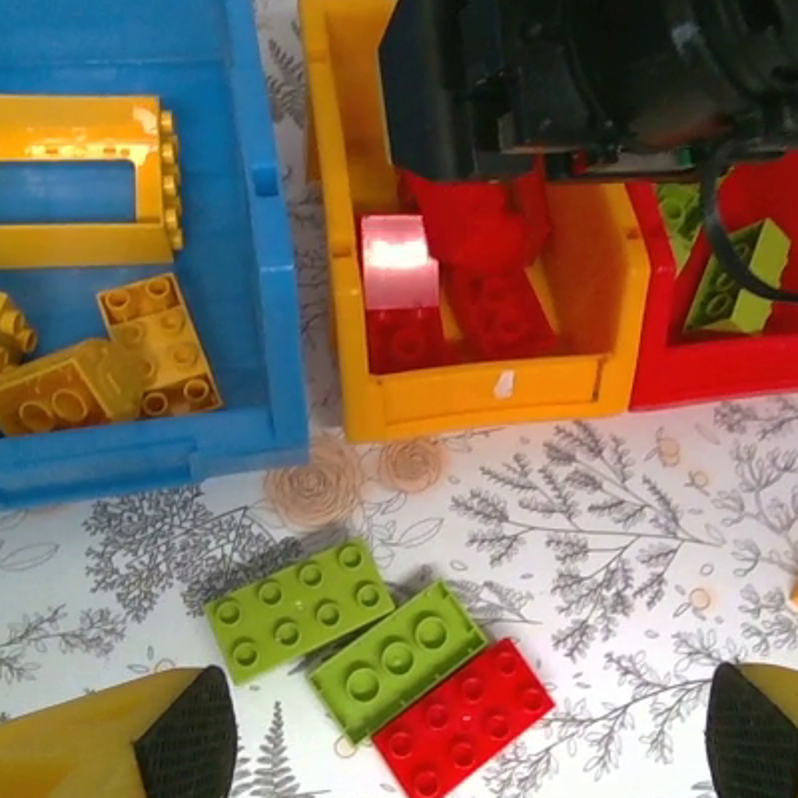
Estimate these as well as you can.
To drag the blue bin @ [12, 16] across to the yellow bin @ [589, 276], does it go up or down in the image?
Down
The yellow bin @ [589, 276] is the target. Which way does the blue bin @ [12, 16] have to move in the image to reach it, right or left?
Right
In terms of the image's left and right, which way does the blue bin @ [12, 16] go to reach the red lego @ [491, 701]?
Right
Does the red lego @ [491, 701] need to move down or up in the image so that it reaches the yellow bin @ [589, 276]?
Up
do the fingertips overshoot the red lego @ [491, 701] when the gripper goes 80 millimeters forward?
No
